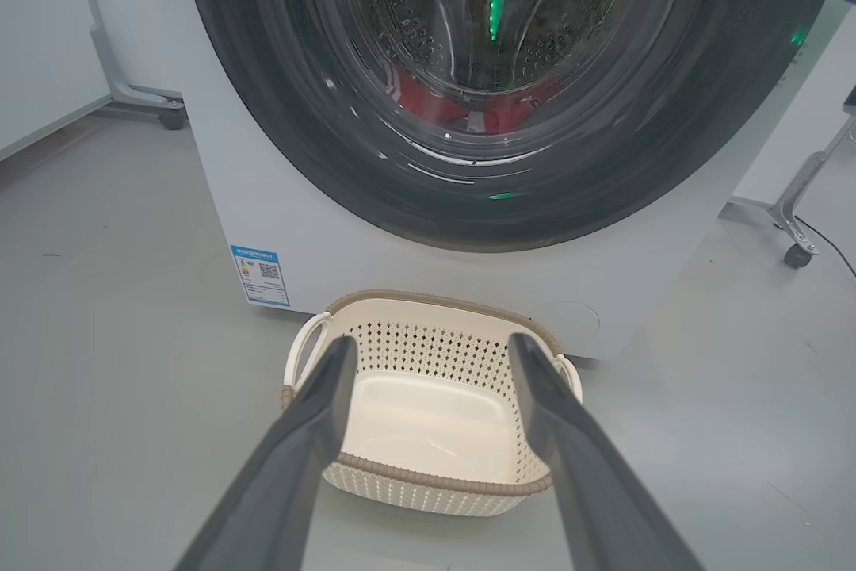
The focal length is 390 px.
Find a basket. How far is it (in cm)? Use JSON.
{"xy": [436, 457], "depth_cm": 47.6}
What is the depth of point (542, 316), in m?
0.53
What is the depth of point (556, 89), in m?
0.36
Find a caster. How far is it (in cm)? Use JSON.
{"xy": [795, 258], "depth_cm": 91.0}
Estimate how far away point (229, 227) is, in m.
0.48
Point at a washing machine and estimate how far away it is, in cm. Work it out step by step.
Position in the image: (485, 151)
Edge pixels: (208, 179), (739, 179)
Size in pixels = 739 - 208 = 531 px
Physical size ≈ 56.2 cm
Distance = focal length * physical size / size in pixels = 390 * 56.2 / 531 = 41.3 cm
